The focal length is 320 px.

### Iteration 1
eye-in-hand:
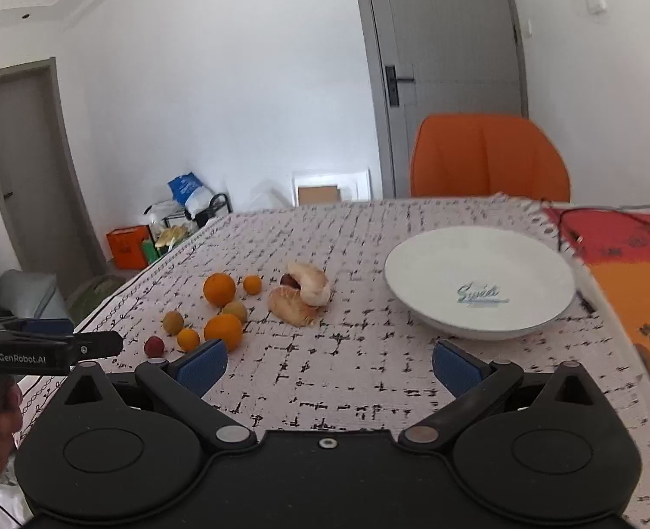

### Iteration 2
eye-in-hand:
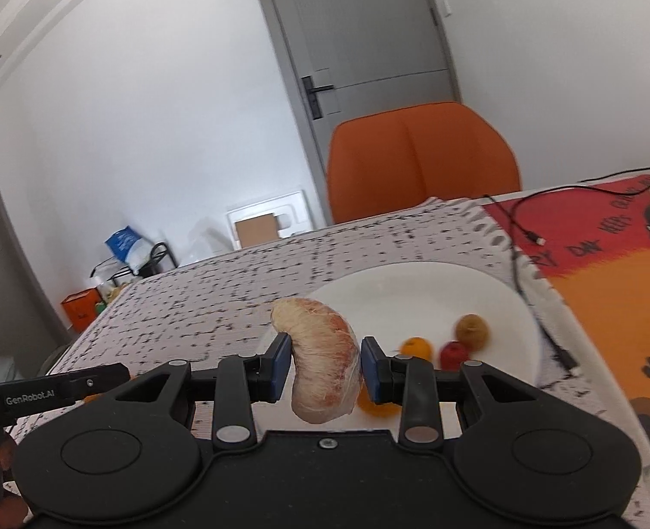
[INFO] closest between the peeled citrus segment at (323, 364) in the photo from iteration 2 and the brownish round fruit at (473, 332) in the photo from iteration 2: peeled citrus segment
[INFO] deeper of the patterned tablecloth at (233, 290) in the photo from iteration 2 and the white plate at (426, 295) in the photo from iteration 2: patterned tablecloth
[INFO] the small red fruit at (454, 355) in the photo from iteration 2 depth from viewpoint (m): 0.20
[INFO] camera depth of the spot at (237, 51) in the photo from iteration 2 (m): 1.40
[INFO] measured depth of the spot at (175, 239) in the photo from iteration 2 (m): 1.90
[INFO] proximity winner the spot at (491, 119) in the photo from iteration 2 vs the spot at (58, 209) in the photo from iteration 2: spot at (491, 119) in the photo from iteration 2
